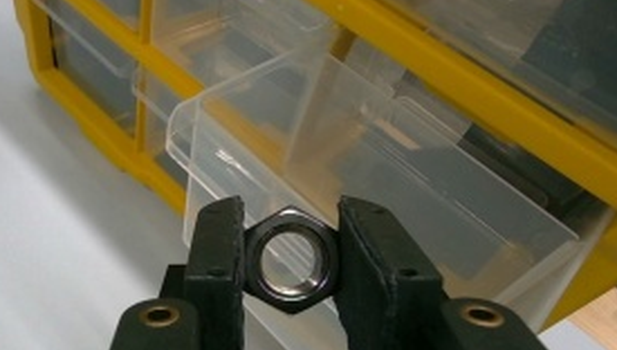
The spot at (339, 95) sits 8 inches from the camera.
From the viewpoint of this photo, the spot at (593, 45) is 6 inches away.
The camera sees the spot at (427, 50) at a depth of 7 inches.
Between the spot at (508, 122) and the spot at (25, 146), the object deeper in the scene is the spot at (25, 146).
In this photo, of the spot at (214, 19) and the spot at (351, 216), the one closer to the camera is the spot at (351, 216).
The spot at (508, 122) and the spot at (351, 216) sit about 4 inches from each other.
